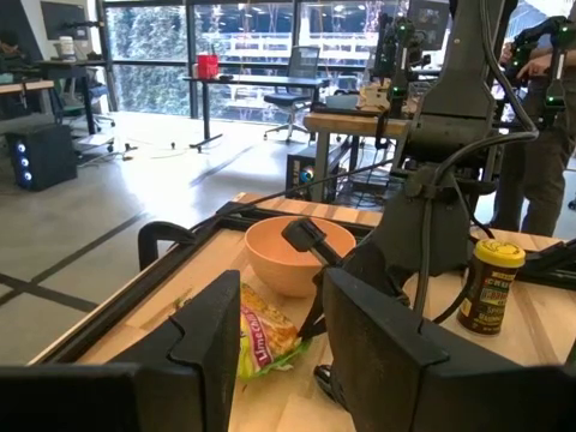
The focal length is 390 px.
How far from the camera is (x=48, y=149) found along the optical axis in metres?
3.306

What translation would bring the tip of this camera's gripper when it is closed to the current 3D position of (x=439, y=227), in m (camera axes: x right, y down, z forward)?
(0.108, -0.012, 0.179)

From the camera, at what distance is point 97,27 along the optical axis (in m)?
4.437

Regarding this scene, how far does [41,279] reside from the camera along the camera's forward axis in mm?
2043

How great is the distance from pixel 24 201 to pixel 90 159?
1.202m

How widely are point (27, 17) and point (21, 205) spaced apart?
1842mm

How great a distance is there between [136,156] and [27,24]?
161.1 cm

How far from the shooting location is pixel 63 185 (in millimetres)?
3413

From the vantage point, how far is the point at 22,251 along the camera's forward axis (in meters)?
2.307

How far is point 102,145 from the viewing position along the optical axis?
4.509 metres

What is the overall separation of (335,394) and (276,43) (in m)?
4.773

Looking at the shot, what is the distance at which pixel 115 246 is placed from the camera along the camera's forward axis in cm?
242.2

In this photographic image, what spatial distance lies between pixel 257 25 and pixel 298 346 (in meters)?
4.808

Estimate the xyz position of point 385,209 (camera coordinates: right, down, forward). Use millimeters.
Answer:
(73, -5, 304)

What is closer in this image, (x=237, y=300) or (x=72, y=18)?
(x=237, y=300)

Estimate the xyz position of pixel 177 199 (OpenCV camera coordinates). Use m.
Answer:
(-0.937, -0.136, 3.199)

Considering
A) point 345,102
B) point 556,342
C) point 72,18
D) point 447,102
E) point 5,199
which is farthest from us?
point 72,18

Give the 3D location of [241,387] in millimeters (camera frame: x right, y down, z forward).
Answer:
(-47, 172, 387)

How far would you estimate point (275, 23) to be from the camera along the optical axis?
4.526m

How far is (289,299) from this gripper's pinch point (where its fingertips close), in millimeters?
431

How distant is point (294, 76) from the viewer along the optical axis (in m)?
4.580

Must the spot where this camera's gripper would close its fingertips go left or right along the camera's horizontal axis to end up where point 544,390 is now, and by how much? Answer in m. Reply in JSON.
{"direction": "right", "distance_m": 0.025}

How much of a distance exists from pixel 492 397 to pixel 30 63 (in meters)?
4.443

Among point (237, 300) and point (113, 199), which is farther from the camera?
point (113, 199)

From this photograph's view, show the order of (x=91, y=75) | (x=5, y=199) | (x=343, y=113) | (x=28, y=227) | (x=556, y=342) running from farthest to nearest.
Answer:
(x=91, y=75), (x=5, y=199), (x=28, y=227), (x=343, y=113), (x=556, y=342)

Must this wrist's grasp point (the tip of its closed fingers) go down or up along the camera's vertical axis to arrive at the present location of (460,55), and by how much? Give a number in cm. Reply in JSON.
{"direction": "up", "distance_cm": 16.9}

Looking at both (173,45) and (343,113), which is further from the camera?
(173,45)
